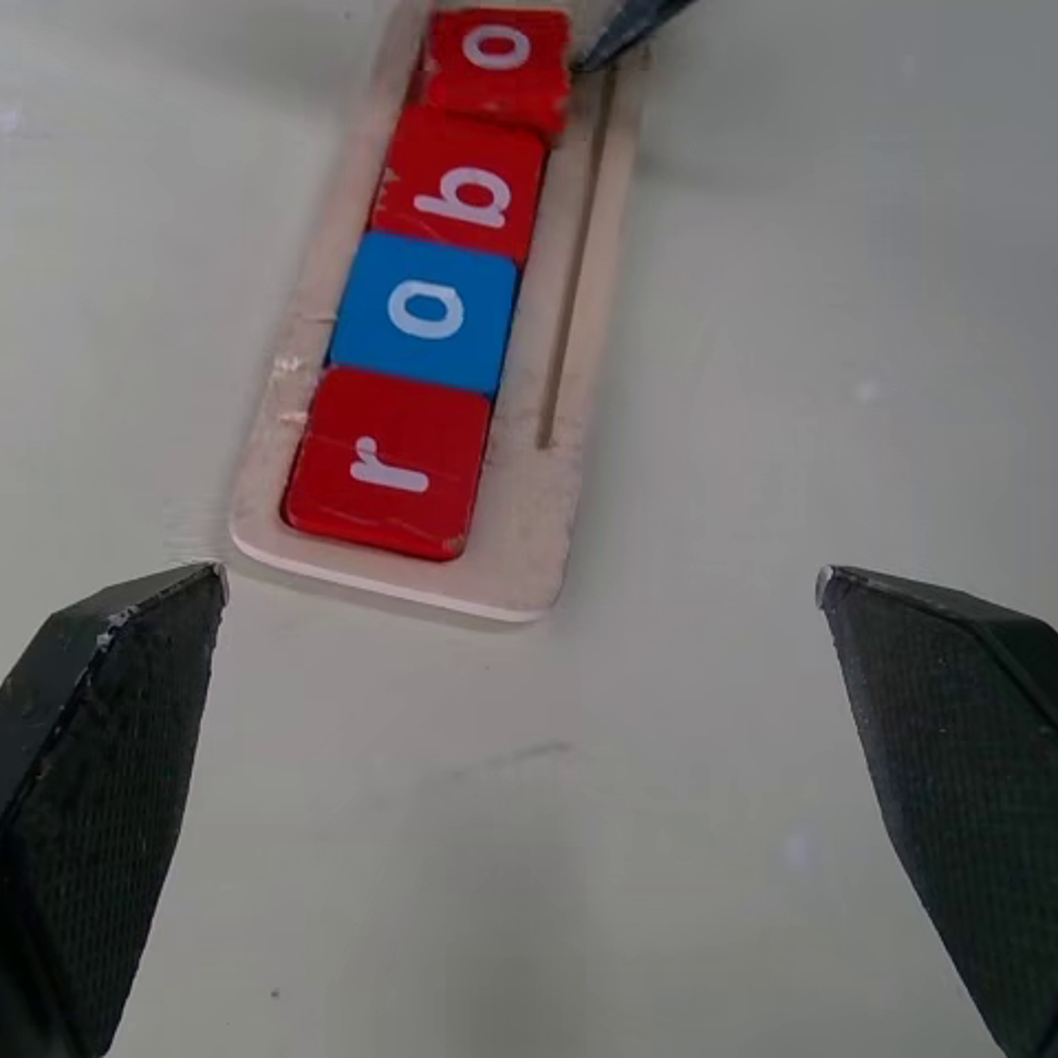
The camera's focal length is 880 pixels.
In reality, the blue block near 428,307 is 3 cm wide.
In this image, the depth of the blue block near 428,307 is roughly 16 cm.
